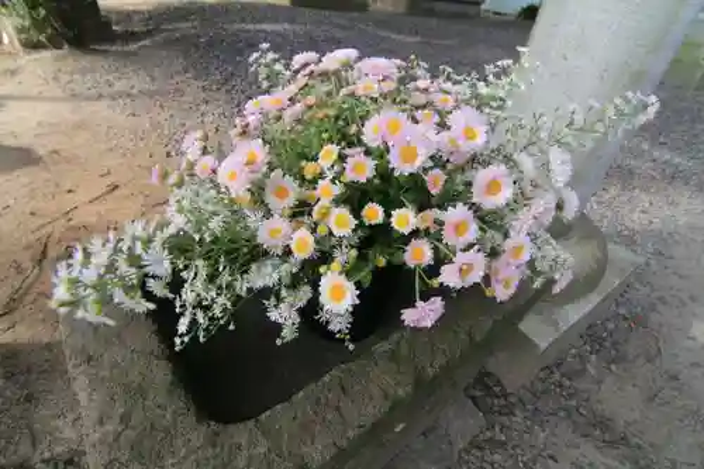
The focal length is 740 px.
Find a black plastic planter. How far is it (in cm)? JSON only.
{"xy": [266, 364], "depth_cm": 80.2}
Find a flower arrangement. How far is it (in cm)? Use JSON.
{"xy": [352, 197], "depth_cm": 69.7}
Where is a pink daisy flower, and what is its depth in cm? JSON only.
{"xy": [463, 269], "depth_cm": 67.7}
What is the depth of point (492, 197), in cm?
67.9
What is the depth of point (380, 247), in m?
0.699
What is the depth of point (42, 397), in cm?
115.1
